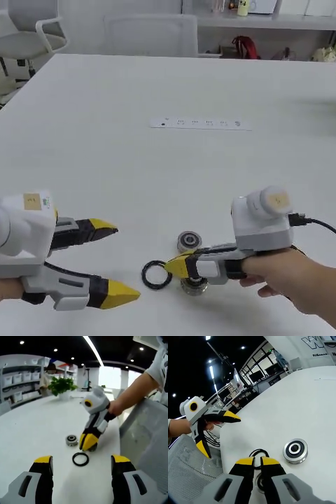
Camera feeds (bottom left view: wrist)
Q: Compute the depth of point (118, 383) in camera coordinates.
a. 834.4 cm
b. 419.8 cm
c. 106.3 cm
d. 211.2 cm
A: b. 419.8 cm
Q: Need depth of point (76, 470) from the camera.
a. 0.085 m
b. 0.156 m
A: b. 0.156 m
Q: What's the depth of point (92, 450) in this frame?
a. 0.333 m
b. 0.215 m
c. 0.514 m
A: b. 0.215 m
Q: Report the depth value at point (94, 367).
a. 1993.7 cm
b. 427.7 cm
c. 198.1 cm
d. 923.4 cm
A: b. 427.7 cm
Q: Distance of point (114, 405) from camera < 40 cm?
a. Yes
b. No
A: a. Yes
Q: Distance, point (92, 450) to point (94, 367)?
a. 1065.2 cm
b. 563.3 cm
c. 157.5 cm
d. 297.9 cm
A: b. 563.3 cm
